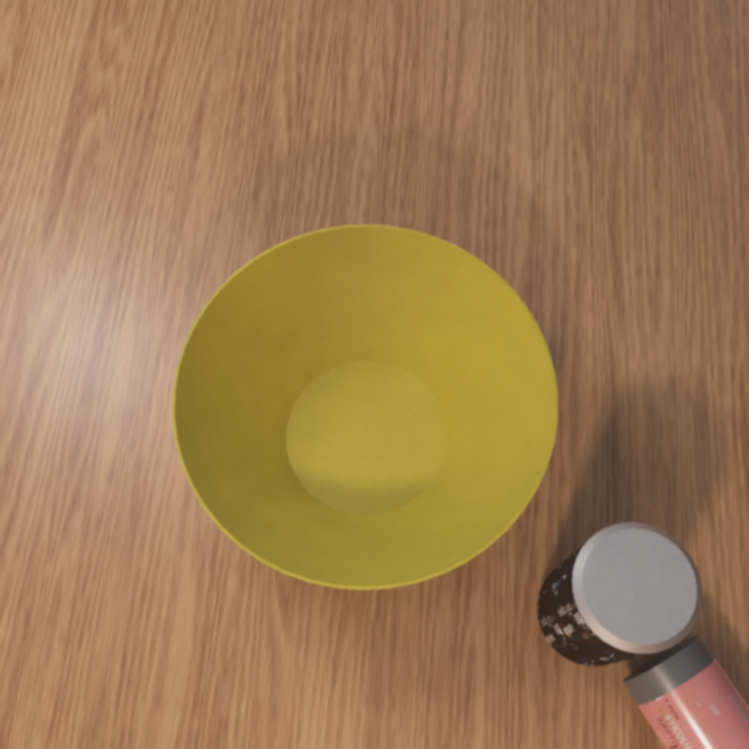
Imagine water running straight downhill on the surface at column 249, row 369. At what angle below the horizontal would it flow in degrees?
55
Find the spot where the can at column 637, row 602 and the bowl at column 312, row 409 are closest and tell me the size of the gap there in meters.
0.036
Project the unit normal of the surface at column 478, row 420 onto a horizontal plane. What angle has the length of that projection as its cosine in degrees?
36
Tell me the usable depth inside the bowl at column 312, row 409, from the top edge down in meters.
0.085
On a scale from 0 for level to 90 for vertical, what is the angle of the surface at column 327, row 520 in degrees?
53
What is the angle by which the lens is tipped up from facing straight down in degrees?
21
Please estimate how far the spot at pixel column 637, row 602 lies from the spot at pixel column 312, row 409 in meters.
0.254
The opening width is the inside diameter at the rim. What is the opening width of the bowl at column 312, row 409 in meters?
0.222
